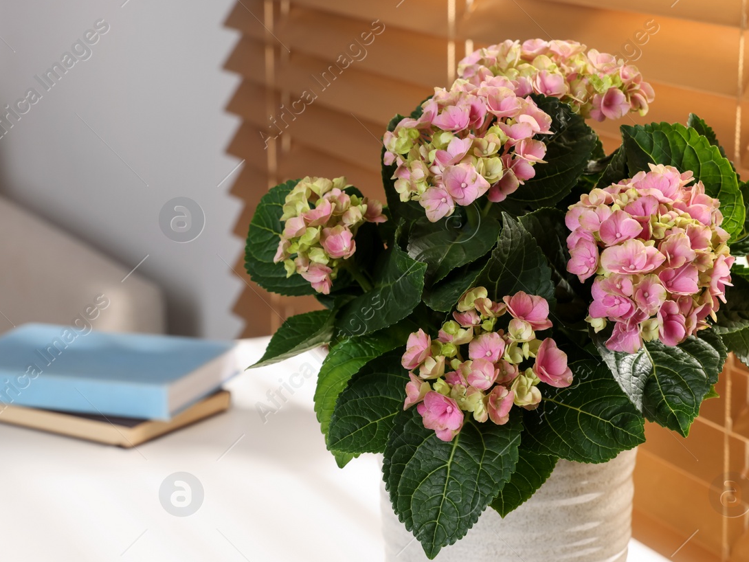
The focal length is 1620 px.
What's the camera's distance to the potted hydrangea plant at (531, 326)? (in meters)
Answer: approximately 0.872 meters
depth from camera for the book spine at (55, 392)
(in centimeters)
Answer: approximately 134.5 centimeters
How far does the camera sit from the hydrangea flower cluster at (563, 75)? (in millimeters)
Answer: approximately 929 millimeters
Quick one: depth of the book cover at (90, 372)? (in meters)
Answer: approximately 1.373 meters
